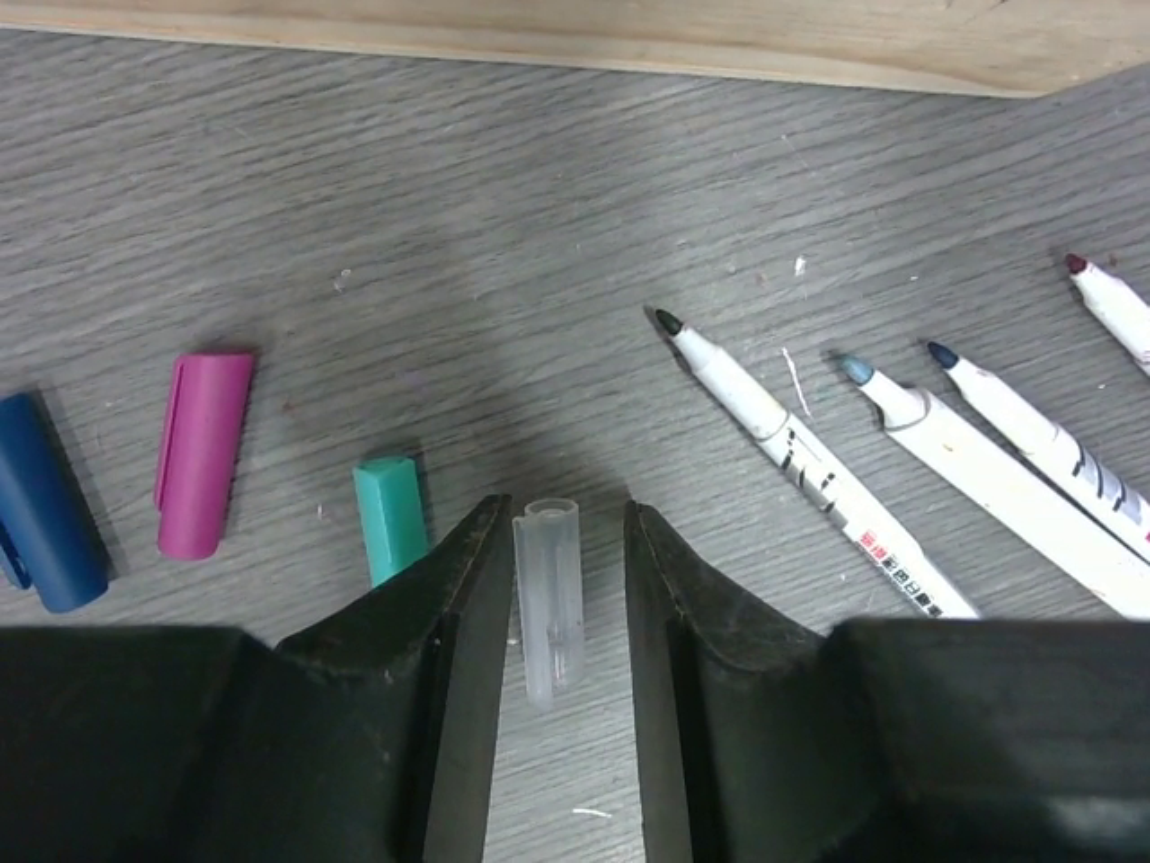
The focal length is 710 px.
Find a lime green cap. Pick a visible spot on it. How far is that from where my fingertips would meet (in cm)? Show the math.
Where the fingertips would meet: pixel (565, 514), depth ≈ 14.9 cm
Lime green cap: pixel (389, 498), depth ≈ 13.8 cm
Ahead = object depth − fingertip depth = 13.8 − 14.9 = -1.1 cm
Right of the fingertips ≈ -3.4 cm
Down from the fingertips ≈ -0.4 cm
Total distance = √(ahead² + right² + down²) = √((-1.1)² + (-3.4)² + (-0.4)²) = 3.6 cm
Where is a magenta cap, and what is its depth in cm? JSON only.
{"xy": [209, 382], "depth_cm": 12.8}
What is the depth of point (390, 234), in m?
0.136
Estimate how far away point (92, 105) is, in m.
0.125
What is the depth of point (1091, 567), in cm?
16.4
